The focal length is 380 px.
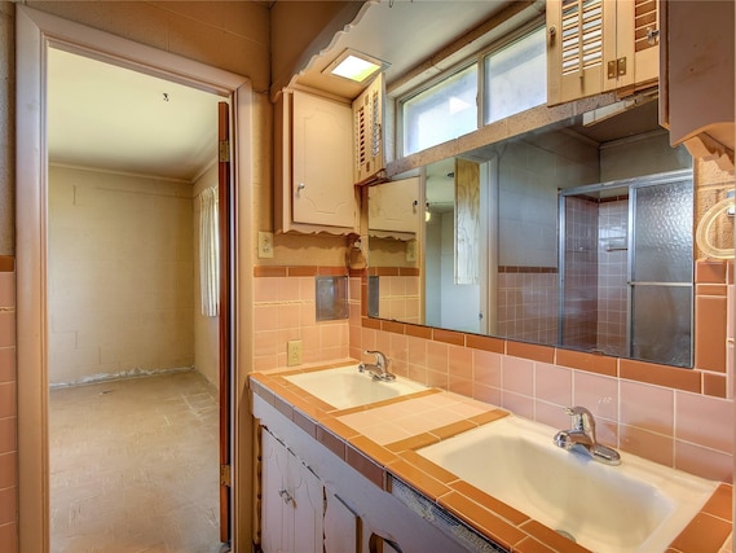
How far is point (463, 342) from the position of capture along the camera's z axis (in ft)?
4.30

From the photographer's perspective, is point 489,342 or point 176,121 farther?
point 176,121

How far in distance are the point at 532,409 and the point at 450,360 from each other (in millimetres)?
324

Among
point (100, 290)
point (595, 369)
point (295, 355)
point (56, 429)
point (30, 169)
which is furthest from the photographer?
point (100, 290)

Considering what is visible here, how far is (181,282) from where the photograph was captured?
4.68m

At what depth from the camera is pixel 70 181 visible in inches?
160

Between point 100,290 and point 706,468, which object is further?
point 100,290

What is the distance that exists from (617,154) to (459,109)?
0.64 m

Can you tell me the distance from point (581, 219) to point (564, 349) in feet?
1.26

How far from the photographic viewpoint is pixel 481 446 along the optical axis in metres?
0.99

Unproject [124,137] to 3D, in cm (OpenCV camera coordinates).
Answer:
(-215, -122, 332)

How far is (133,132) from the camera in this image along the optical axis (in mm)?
3209

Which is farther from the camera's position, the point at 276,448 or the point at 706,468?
the point at 276,448

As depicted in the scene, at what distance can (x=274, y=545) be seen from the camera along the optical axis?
4.75ft

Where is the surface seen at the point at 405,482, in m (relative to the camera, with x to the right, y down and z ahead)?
(0.08, 0.42, 0.78)

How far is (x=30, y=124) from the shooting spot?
1205 mm

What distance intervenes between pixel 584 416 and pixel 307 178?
1.31 metres

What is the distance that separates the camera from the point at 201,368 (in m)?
4.50

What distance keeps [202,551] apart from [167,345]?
3.34 metres

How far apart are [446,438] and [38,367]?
1.31m

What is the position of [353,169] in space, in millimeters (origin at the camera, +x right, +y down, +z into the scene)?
(-67, -501, 1774)

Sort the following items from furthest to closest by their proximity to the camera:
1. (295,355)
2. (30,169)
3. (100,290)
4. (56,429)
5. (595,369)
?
1. (100,290)
2. (56,429)
3. (295,355)
4. (30,169)
5. (595,369)

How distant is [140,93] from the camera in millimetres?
2520
